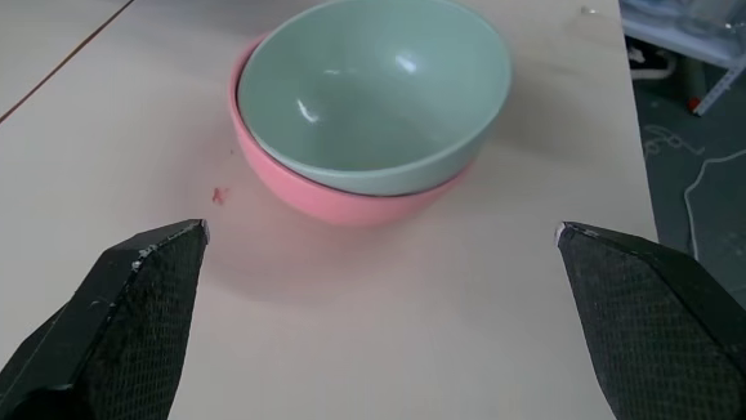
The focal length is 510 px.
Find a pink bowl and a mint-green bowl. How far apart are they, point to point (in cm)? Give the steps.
Pink bowl: pixel (338, 208), depth ≈ 22.8 cm
Mint-green bowl: pixel (375, 94), depth ≈ 30.6 cm
Gap across the image ≈ 7.1 cm
Depth gap = 30.6 - 22.8 = 7.8 cm
Straight-line distance = √(gap across the image² + depth gap²) = √(7.1² + 7.8²) = 10.5 cm
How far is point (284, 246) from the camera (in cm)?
25.2
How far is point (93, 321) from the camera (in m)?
0.06
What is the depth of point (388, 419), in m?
0.21
